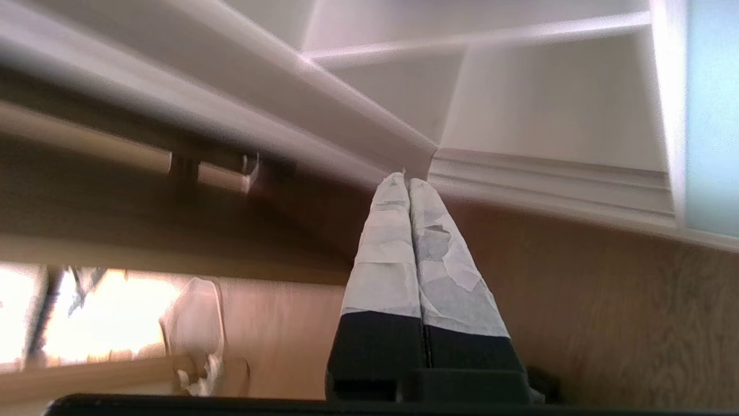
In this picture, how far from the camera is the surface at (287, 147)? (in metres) 0.637 m
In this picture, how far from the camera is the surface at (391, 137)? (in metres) 0.804 m
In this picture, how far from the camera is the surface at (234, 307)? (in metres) 1.585 m
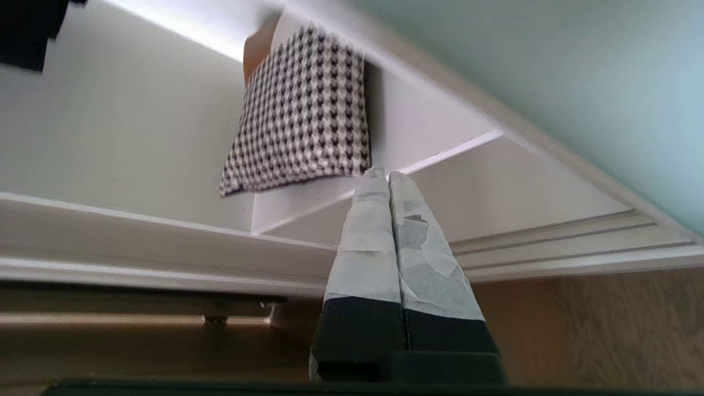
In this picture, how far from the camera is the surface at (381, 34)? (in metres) 0.133 m
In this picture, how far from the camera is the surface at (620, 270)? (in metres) 0.680 m
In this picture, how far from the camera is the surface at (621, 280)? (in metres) 0.697 m
